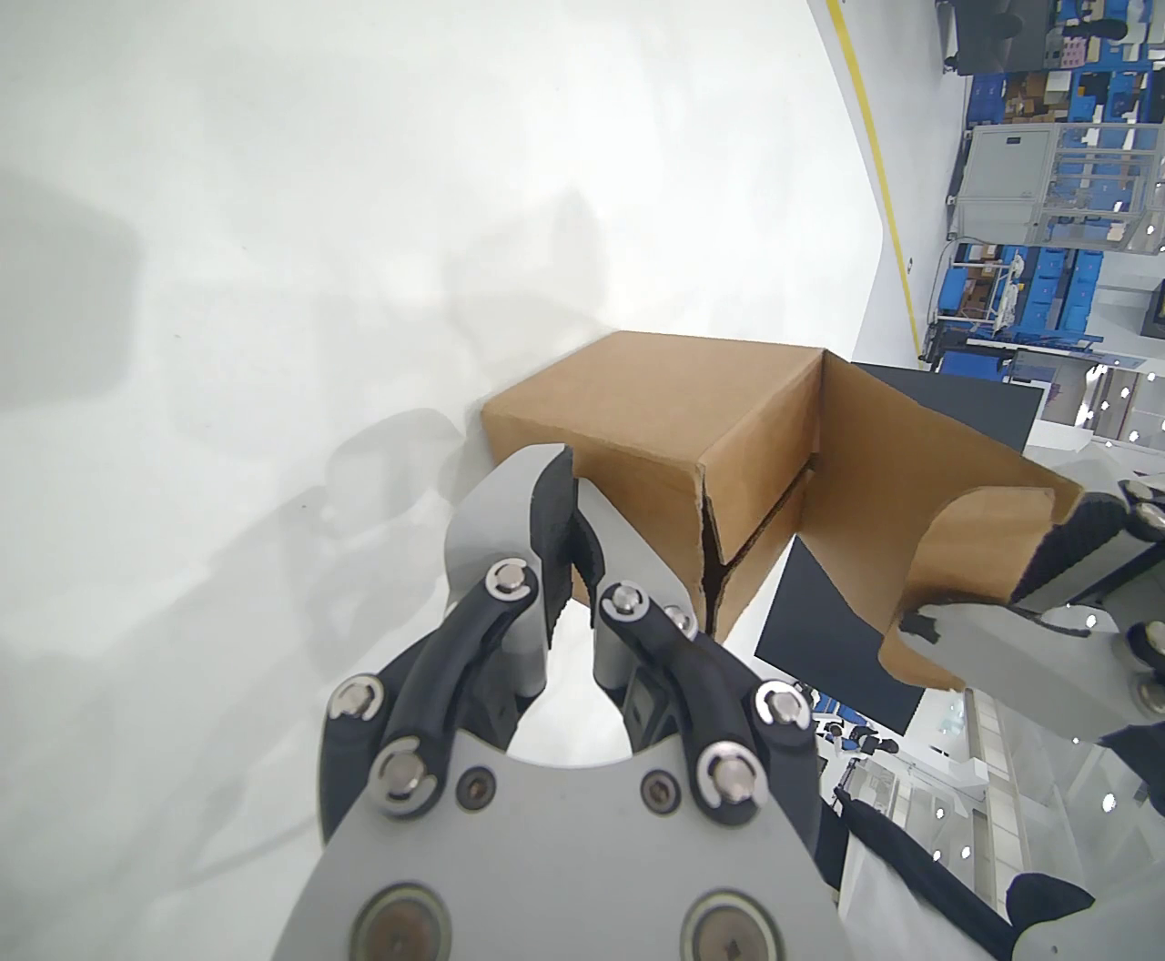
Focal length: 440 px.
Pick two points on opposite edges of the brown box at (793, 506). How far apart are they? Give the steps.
True span ≈ 13.0 cm
Edge pixels: (540, 371), (954, 592)
Apparent span = √((954 - 540)² + (592 - 371)²) = 469 px
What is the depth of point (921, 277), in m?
4.127
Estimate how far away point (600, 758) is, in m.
0.297
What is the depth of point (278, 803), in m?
0.128
